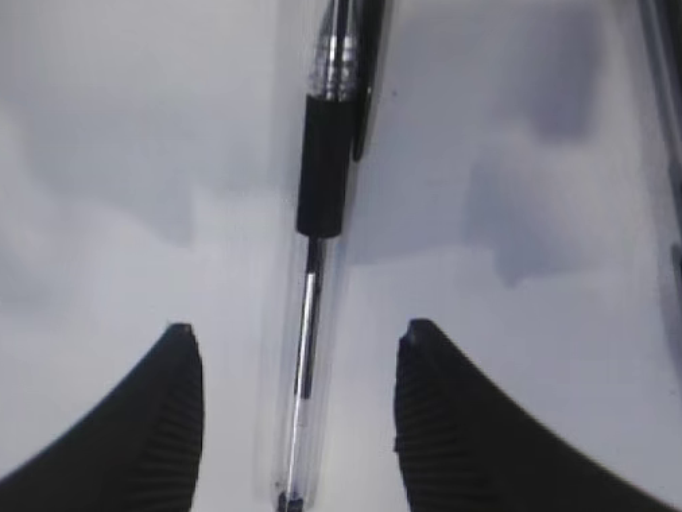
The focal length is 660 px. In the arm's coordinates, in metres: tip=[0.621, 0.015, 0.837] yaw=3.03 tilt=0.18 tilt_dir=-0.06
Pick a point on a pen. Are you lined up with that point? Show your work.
Pen: at (325, 161)
Where the gripper would land: (318, 251)
Gap right in the image ≈ 0.001 m
Gap up in the image ≈ 0.023 m
Image right, in the arm's axes = (cos(yaw), sin(yaw)) = (cos(3.03), sin(3.03)) = (-0.994, 0.111)
Image up, in the arm's axes = (-sin(yaw), cos(yaw)) = (-0.111, -0.994)
Move = gap right · image right + gap up · image up = 0.001 · (-0.994, 0.111) + 0.023 · (-0.111, -0.994) = (-0.004, -0.023) m
Target = tip + move = (0.621, 0.015) + (-0.004, -0.023) = (0.617, -0.008) m
Distance to move = √((-0.004)² + (-0.023)²) = 0.023 m
Lined up (within 0.02 m)? 0.023 ≥ 0.02, so no
